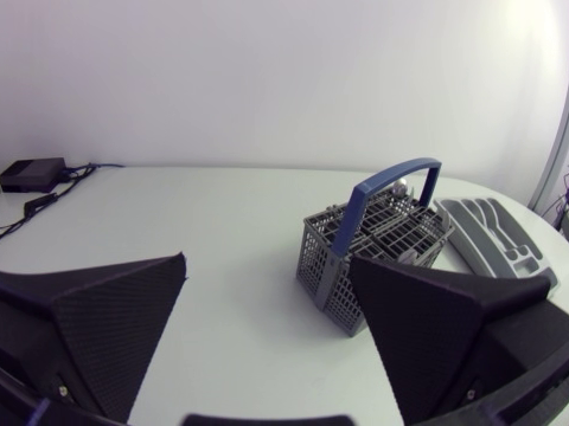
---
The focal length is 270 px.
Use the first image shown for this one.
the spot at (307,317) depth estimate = 372mm
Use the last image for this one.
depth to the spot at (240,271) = 431mm
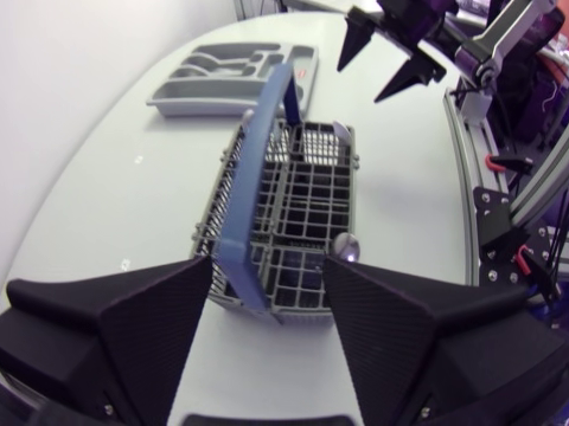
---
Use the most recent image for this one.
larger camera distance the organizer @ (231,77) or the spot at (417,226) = the organizer @ (231,77)
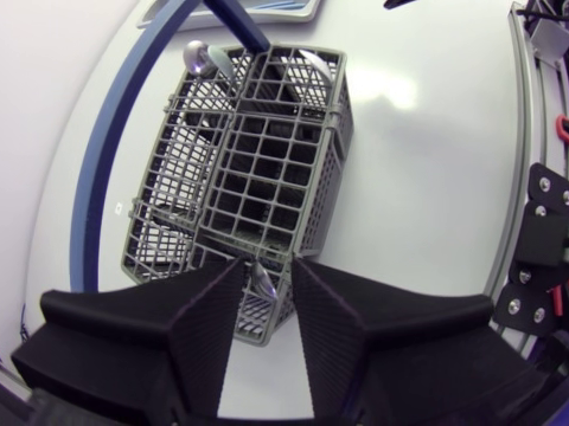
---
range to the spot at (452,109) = 248mm
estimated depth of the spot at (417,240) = 248mm
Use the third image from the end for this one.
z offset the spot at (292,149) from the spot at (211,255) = 268mm
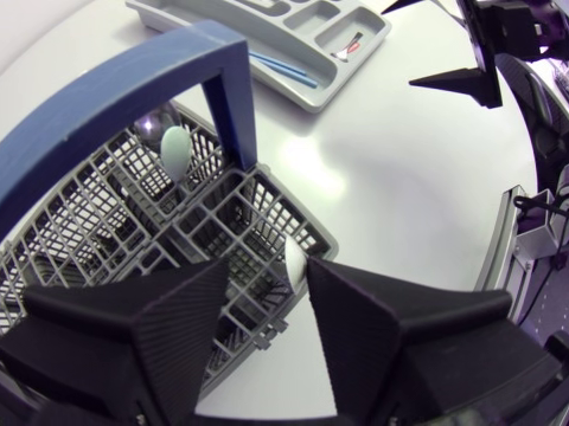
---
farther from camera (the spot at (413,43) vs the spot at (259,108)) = the spot at (413,43)
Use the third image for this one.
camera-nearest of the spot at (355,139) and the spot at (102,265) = the spot at (355,139)
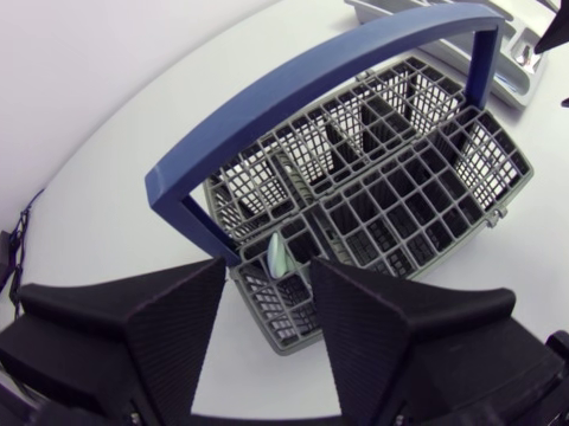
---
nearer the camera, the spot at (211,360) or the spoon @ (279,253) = the spoon @ (279,253)
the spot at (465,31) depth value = 78mm
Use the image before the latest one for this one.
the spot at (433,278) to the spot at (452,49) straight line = 502mm
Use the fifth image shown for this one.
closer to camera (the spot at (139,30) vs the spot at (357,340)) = the spot at (357,340)
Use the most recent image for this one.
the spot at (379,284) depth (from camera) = 67mm
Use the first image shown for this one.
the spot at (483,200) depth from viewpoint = 605mm
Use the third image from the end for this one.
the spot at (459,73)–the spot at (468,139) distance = 89mm
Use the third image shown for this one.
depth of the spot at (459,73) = 247mm
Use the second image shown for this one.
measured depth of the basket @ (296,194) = 266mm
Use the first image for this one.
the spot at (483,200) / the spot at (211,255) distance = 709mm
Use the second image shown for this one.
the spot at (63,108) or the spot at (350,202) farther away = the spot at (63,108)
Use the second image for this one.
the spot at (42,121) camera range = 427mm
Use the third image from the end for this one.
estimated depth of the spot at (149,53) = 103mm
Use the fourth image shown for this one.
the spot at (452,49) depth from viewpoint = 426mm
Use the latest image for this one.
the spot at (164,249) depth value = 328mm
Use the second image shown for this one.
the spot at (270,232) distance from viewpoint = 242mm
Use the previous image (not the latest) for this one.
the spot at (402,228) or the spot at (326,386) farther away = the spot at (402,228)
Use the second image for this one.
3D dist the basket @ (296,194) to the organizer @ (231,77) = 391mm
